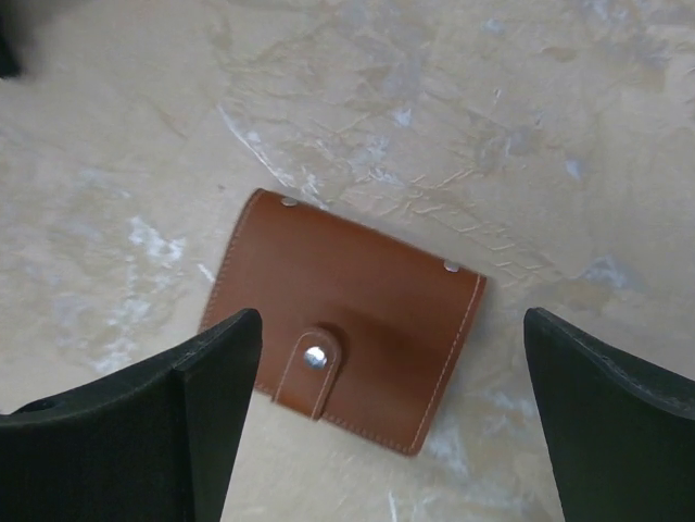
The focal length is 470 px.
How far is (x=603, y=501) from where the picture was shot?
8.8 cm

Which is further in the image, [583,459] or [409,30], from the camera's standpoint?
[409,30]

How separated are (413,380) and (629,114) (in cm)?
14.0

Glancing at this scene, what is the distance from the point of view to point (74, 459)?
6.7 centimetres

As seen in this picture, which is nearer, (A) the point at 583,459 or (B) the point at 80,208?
(A) the point at 583,459

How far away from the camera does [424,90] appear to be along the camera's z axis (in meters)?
0.20

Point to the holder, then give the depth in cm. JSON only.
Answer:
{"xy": [346, 314], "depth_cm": 18.6}

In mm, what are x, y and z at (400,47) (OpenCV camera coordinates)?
(23, -91, 201)

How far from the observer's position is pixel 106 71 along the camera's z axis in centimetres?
22.7

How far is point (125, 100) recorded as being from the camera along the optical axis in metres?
0.23

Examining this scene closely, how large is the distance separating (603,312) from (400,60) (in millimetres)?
137

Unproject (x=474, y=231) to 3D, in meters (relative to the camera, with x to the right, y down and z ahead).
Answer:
(0.054, -0.013, 0.196)

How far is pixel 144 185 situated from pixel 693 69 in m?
0.24

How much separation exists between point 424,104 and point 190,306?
0.446ft

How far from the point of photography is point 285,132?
21.1cm

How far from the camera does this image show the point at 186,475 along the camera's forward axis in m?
0.10

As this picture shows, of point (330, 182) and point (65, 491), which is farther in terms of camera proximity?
point (330, 182)

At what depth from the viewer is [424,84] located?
20.0 cm
